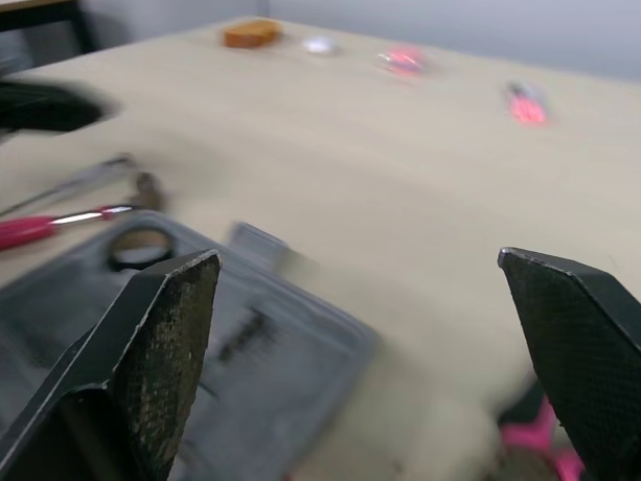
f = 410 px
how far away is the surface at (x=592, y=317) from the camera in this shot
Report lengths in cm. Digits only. 7
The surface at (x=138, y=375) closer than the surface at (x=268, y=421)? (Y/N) Y.
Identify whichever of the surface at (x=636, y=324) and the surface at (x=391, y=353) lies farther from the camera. surface at (x=391, y=353)
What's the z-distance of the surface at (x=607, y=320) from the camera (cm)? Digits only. 6
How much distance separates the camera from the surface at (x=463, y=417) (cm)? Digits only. 20
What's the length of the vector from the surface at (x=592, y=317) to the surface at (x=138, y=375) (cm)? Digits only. 7
